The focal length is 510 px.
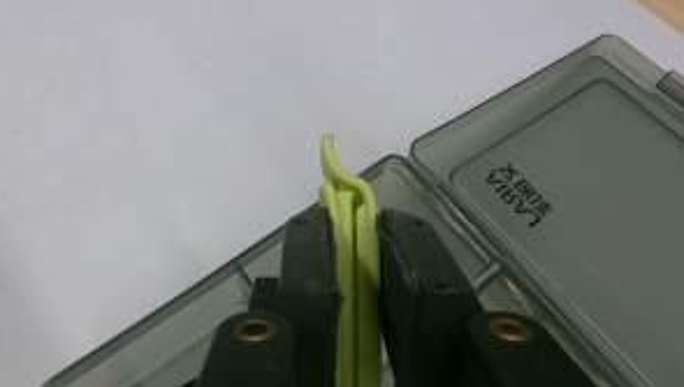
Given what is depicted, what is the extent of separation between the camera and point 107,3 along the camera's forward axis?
25.0cm

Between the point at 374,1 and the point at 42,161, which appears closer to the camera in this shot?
the point at 42,161

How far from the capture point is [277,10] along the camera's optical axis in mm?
254

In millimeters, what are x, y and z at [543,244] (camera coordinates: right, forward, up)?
(76, 194, -19)

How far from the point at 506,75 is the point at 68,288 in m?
0.209

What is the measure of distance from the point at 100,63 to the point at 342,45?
114 mm

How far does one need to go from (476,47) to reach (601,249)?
11.0cm

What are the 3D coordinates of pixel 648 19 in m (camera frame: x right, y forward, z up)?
(0.151, 0.263, 0.086)

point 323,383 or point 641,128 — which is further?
point 641,128

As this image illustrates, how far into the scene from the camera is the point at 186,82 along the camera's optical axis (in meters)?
0.230

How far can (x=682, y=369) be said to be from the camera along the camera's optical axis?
17.8 cm

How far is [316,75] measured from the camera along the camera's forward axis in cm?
23.6

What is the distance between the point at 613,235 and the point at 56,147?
9.07 inches

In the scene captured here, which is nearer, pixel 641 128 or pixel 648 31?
pixel 641 128

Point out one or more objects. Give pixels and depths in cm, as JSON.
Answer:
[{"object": "thin green strip", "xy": [355, 327], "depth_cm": 8.4}]

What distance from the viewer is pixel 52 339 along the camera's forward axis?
0.172m

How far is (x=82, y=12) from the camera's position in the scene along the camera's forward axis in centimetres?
24.7

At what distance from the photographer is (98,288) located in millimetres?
182
